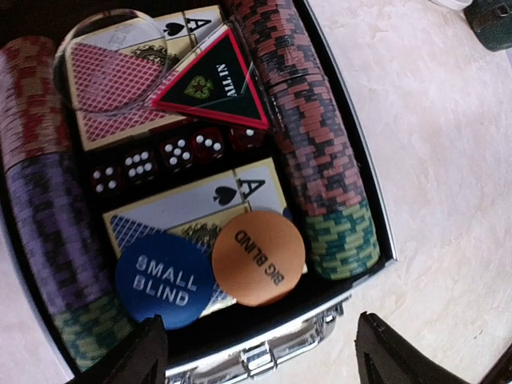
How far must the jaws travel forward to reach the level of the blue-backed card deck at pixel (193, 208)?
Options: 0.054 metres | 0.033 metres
0.054 metres
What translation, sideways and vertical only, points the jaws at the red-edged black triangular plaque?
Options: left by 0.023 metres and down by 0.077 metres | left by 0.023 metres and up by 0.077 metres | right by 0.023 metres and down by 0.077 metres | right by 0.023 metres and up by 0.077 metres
left by 0.023 metres and up by 0.077 metres
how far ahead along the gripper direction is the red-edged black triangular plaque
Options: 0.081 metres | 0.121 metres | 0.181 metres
0.081 metres
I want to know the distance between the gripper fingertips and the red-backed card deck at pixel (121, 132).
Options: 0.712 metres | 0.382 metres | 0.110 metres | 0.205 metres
0.110 metres
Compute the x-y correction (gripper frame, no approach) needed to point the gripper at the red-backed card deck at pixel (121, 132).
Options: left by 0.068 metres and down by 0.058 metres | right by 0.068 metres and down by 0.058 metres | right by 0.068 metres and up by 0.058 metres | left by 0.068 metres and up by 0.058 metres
left by 0.068 metres and up by 0.058 metres
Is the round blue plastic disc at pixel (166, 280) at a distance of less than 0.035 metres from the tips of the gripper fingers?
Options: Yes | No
No
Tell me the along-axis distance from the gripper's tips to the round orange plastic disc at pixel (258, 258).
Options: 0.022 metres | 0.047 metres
0.047 metres
